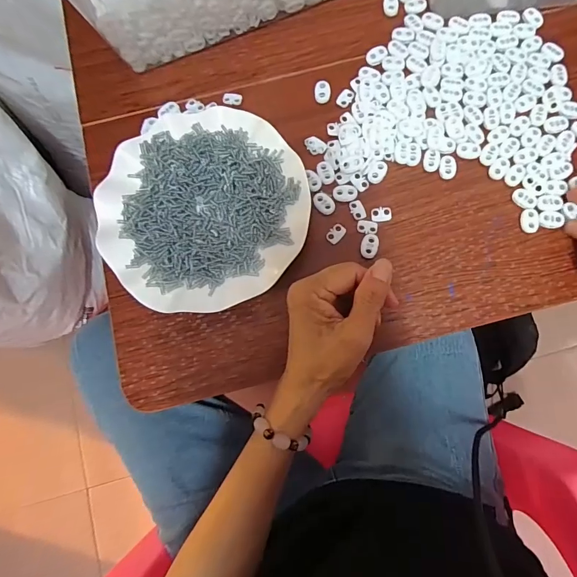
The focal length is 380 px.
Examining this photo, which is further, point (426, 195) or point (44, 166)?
point (44, 166)

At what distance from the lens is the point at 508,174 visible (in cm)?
33.5

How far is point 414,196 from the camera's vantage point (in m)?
0.349

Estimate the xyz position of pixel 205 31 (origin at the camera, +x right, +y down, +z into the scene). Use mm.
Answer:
(-79, -251, 383)

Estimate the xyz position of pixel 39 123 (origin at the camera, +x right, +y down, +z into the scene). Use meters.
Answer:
(-0.452, -0.301, 0.743)

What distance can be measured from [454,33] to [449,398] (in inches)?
14.84

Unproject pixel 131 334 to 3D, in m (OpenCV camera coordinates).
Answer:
(-0.139, 0.042, 0.353)

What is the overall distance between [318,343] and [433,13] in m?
0.358

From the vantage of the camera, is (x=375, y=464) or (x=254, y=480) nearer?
(x=254, y=480)

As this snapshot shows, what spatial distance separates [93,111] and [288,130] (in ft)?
0.626

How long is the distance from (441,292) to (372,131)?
0.539ft

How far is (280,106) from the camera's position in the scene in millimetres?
380

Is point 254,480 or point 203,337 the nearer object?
point 254,480

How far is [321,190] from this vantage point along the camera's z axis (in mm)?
355

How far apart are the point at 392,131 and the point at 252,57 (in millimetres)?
171

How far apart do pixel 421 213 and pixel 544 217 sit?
108 millimetres

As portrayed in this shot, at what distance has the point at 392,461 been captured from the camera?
1.372 ft

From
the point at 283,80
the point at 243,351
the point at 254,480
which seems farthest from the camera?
the point at 283,80

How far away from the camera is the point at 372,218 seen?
345mm

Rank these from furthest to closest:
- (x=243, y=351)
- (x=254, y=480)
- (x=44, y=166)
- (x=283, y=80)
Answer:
(x=44, y=166), (x=283, y=80), (x=243, y=351), (x=254, y=480)

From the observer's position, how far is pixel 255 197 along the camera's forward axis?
0.344 m

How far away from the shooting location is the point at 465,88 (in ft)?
1.169

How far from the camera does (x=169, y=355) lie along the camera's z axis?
346mm
